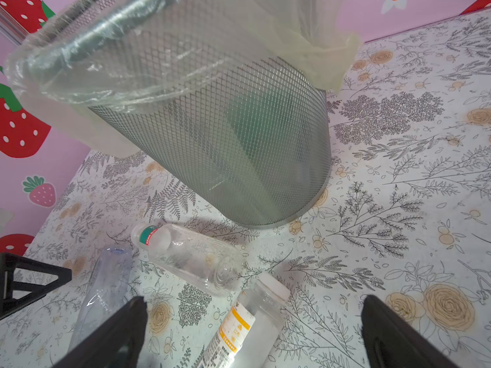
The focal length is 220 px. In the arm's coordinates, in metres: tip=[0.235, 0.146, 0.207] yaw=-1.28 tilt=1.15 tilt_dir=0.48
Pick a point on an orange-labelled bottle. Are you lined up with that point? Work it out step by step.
Orange-labelled bottle: at (242, 332)
Going straight down, the gripper lands at: (323, 345)
Gap right in the image ~ -0.072 m
Gap up in the image ~ 0.007 m
Image right, in the arm's axes = (cos(yaw), sin(yaw)) = (cos(-1.28), sin(-1.28)) = (0.287, -0.958)
Image up, in the arm's axes = (-sin(yaw), cos(yaw)) = (0.958, 0.287)
Move = gap right * image right + gap up * image up = -0.072 * (0.287, -0.958) + 0.007 * (0.958, 0.287) = (-0.014, 0.071) m
New position = tip + move = (0.235, 0.146) + (-0.014, 0.071) = (0.221, 0.217) m
Length of the move = sqrt((-0.014)**2 + 0.071**2) = 0.072 m
Lined up (within 0.02 m)? 0.072 >= 0.02, so no
